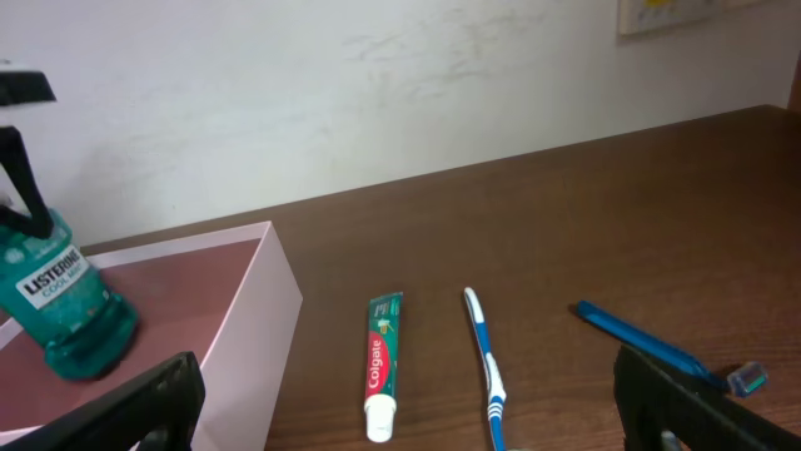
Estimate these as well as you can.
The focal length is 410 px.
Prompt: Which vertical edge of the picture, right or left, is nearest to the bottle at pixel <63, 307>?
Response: left

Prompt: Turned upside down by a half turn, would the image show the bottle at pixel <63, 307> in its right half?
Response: yes

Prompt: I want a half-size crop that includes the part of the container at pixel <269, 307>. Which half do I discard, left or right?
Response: right

